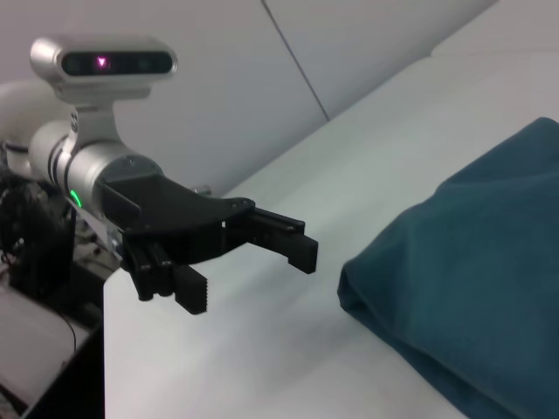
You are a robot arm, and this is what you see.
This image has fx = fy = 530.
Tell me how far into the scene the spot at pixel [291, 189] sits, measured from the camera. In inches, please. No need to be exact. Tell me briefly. Estimated at 27in.
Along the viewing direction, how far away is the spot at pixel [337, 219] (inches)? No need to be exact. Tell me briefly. Roughly 21in from the viewpoint.
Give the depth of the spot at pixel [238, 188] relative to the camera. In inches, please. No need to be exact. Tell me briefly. The depth is 32in.
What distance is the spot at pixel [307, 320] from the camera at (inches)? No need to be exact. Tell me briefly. Roughly 16in from the viewpoint.
